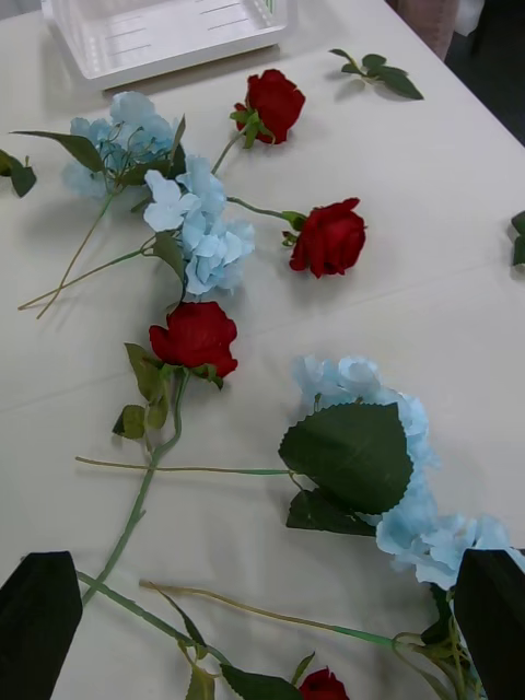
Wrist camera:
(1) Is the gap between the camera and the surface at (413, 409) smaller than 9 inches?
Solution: nope
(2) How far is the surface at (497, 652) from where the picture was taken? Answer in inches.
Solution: Maybe 3.2 inches.
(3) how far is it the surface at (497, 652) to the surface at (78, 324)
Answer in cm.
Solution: My estimate is 47.6 centimeters.
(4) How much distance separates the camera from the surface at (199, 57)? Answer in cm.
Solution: Estimated at 66.5 centimeters.
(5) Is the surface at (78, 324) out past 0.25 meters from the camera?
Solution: yep
